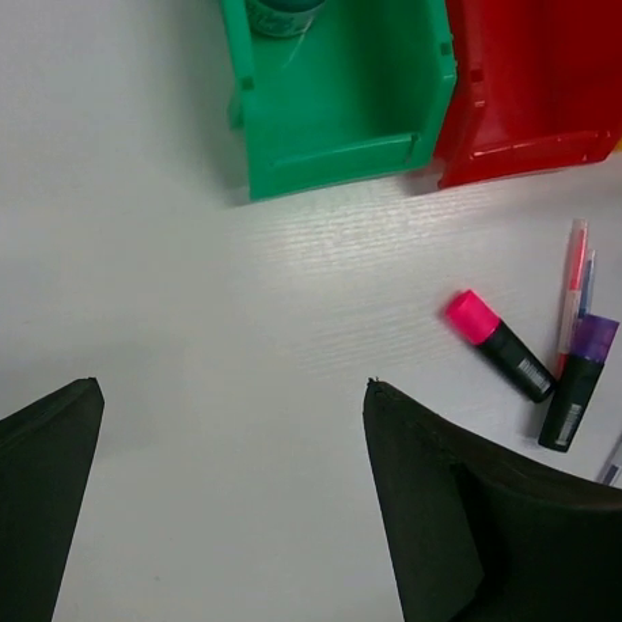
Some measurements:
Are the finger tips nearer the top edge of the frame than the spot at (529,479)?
yes
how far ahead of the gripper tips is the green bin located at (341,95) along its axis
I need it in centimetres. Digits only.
27.2
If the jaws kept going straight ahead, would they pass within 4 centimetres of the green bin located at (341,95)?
no
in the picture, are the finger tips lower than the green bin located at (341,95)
yes
